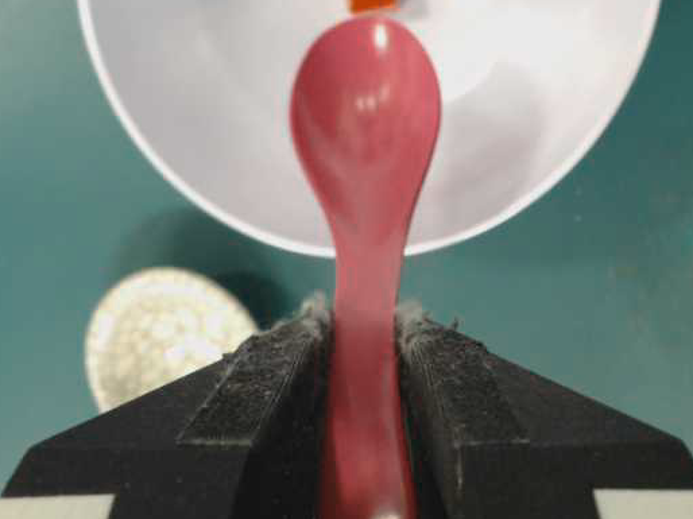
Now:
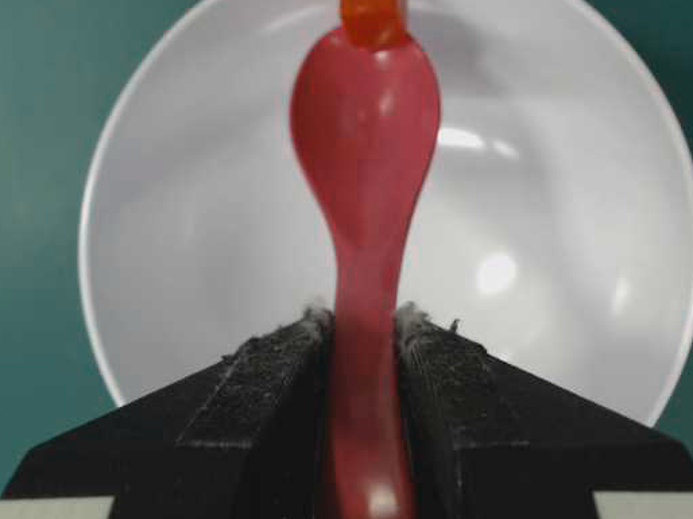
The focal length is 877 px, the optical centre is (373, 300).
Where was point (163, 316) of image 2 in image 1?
[158, 41]
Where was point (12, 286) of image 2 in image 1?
[13, 33]
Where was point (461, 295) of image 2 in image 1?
[441, 40]
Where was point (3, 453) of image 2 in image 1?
[10, 194]
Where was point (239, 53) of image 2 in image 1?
out of view
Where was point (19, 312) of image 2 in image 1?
[20, 58]
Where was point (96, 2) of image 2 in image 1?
out of view
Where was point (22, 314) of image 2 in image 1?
[23, 61]
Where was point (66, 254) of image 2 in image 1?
[64, 1]
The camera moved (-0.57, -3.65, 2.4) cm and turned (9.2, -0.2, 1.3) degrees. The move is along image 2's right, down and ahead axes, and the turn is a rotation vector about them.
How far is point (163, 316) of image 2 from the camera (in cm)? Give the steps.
Same point in image 1: (158, 41)
Lens distortion: small
Corrected for the turn = (158, 41) rotated by (-9.2, 0.2, -1.3) degrees = (164, 193)
Shift in y = 193 - 316 = -123 px
Pixels from centre = 193 - 300 = -107 px
Depth = (focal length * move down - pixels from centre * move ahead) / shift = (877 * (-3.65) - (-107) * 2.4) / (-123) = (-3201.05 - (-256.8)) / (-123) = -2944.25 / (-123) = 23.9 cm
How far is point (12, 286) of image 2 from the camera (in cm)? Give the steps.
Same point in image 1: (13, 33)
Lens distortion: small
Corrected for the turn = (13, 33) rotated by (-9.2, 0.2, -1.3) degrees = (24, 189)
Shift in y = 189 - 286 = -97 px
Pixels from centre = 189 - 300 = -111 px
Depth = (focal length * move down - pixels from centre * move ahead) / shift = (877 * (-3.65) - (-111) * 2.4) / (-97) = (-3201.05 - (-266.4)) / (-97) = -2934.65 / (-97) = 30.3 cm
